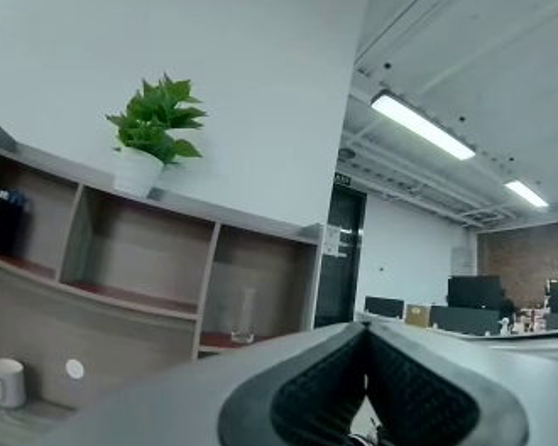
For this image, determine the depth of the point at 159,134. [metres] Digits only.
0.57
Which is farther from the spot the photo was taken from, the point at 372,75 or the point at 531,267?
point at 531,267
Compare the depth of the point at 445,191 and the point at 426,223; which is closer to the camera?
point at 445,191
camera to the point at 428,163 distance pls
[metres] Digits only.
2.97
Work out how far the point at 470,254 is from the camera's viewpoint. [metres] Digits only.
4.36
